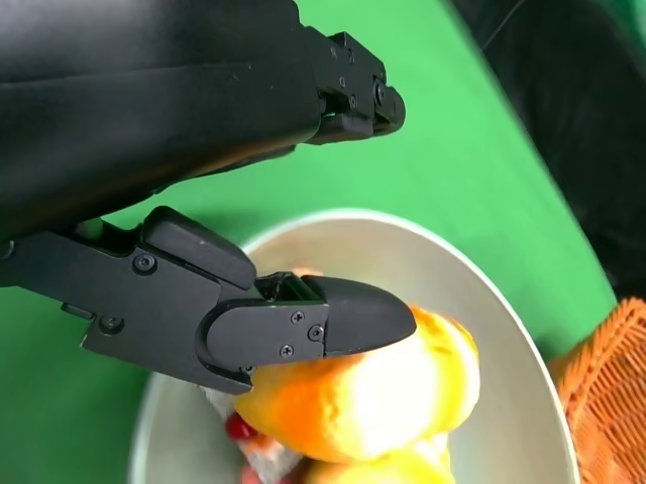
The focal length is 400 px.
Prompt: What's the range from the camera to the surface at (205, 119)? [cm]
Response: Estimated at 8 centimetres.

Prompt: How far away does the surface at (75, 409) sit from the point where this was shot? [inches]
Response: 7 inches.

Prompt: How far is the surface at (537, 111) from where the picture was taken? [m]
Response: About 0.75 metres from the camera.

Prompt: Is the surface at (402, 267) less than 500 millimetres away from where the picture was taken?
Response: Yep.

